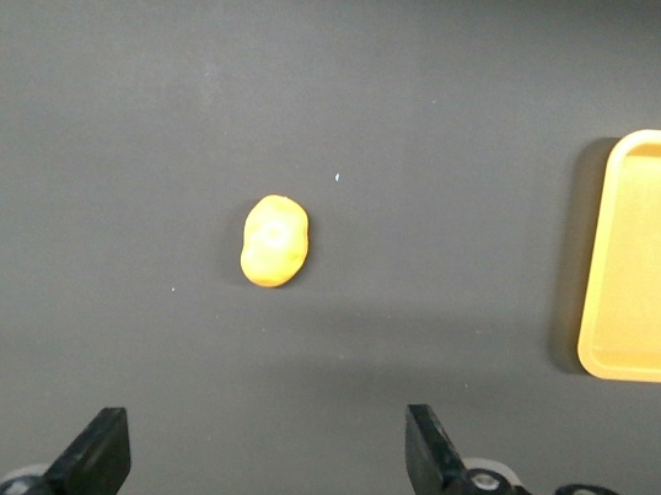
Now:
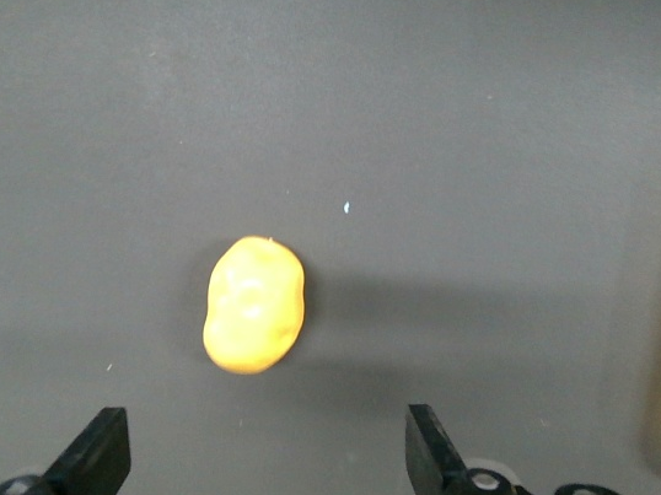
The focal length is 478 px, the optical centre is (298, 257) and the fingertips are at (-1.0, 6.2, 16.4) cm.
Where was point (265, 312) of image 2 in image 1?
[282, 243]
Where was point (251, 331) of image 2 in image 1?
[273, 255]
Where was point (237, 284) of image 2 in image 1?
[264, 224]
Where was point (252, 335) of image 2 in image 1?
[274, 258]
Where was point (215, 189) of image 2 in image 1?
[248, 164]
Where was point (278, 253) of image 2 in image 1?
[291, 205]
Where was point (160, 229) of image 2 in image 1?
[210, 191]
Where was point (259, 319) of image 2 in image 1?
[279, 248]
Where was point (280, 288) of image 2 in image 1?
[292, 227]
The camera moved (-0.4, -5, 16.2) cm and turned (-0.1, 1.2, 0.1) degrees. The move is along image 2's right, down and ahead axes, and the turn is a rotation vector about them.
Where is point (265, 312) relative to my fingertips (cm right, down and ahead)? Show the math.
In image 1: (282, 243)
Lens distortion: small
Without the rotation = (282, 243) rotated by (0.1, -1.2, -0.1) degrees = (272, 242)
Parallax in y = 242 - 312 = -70 px
Pixels from centre = 242 - 257 = -15 px
Depth = (focal length × move down - pixels from centre × move ahead) / parallax = (478 × (-5) - (-15) × 16.2) / (-70) = (-2390 - (-243)) / (-70) = -2147 / (-70) = 30.7 cm
Right of the camera = (x - centre x) × depth / focal length = (265 - 298) × 30.7 / 478 = -2.1 cm
Down from the camera = (y - centre y) × depth / focal length = (312 - 257) × 30.7 / 478 = 3.5 cm
Offset = (right, down, depth) - fingertips = (-2.1, 3.5, 30.7) - (-1.0, 6.2, 16.4) = (-1.1, -2.7, 14.3) cm
Between the fingers? no
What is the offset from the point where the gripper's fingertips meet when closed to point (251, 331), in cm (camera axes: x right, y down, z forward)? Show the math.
In image 1: (273, 255)
Lens distortion: small
Without the rotation = (273, 255) rotated by (0.1, -1.2, -0.1) degrees = (263, 254)
Parallax in y = 254 - 331 = -77 px
Pixels from centre = 254 - 257 = -3 px
Depth = (focal length × move down - pixels from centre × move ahead) / parallax = (478 × (-5) - (-3) × 16.2) / (-77) = (-2390 - (-48.6)) / (-77) = -2341.4 / (-77) = 30.4 cm
Right of the camera = (x - centre x) × depth / focal length = (251 - 298) × 30.4 / 478 = -3.0 cm
Down from the camera = (y - centre y) × depth / focal length = (331 - 257) × 30.4 / 478 = 4.7 cm
Offset = (right, down, depth) - fingertips = (-3.0, 4.7, 30.4) - (-1.0, 6.2, 16.4) = (-2.0, -1.5, 14.0) cm
Between the fingers? no
